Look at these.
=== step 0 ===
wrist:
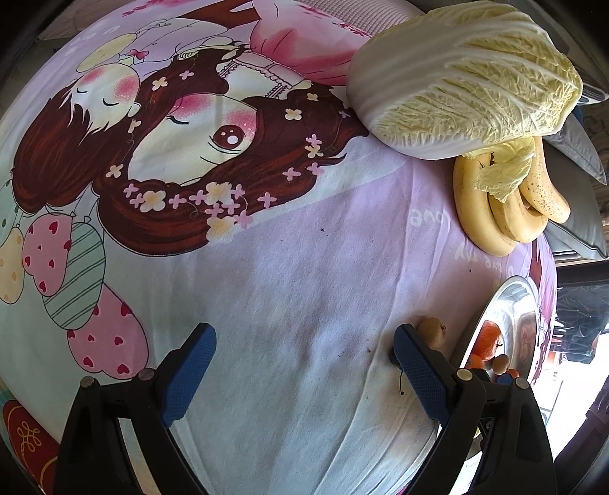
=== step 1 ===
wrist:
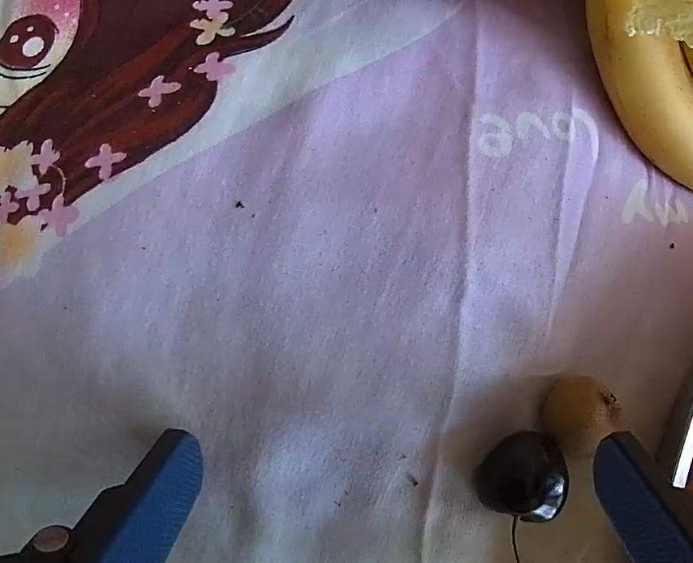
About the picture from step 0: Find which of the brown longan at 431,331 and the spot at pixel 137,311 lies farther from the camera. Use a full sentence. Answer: For the brown longan at 431,331 versus the spot at pixel 137,311, the deeper object is the brown longan at 431,331.
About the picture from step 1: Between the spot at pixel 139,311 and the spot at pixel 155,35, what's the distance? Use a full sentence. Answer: The distance separating the spot at pixel 139,311 and the spot at pixel 155,35 is roughly 8.0 cm.
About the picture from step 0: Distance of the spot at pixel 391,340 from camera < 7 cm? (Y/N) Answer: N
